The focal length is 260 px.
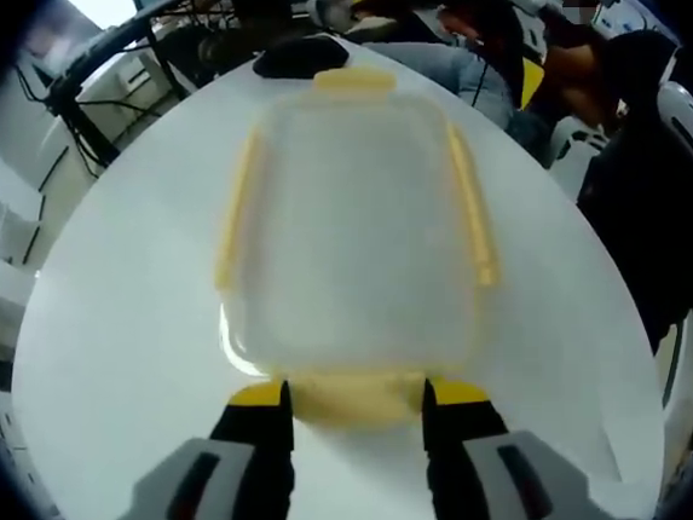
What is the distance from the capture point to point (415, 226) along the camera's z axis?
0.480 feet

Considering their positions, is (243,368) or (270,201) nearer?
(243,368)

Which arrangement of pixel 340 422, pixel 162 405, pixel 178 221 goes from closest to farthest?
pixel 340 422 < pixel 162 405 < pixel 178 221

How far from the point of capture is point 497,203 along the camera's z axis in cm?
15.1

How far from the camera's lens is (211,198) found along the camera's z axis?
0.534 ft

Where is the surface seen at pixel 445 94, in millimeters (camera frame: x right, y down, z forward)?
(92, -157, 190)

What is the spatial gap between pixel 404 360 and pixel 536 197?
156 millimetres

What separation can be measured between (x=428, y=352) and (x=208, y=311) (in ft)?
0.425

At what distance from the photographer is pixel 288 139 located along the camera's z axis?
0.175 m

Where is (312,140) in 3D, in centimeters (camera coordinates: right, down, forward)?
(-2.5, -8.8, 17.2)

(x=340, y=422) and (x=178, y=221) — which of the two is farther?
(x=178, y=221)

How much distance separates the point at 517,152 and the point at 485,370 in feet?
0.571

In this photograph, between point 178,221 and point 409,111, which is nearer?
point 178,221

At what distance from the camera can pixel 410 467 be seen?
0.103m

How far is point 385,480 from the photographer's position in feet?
0.331

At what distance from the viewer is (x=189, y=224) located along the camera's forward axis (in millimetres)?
157

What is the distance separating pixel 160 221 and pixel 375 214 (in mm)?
166

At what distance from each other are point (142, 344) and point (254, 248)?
11.4cm

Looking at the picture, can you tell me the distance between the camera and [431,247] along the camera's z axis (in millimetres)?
142

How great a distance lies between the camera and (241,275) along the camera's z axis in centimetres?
14.1

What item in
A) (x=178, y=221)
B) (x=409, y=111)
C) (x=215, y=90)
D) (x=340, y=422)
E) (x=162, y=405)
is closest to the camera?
(x=340, y=422)

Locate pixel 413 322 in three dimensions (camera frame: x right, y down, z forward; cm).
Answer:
(3.5, 3.3, 12.9)

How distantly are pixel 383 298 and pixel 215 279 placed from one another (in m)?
0.100
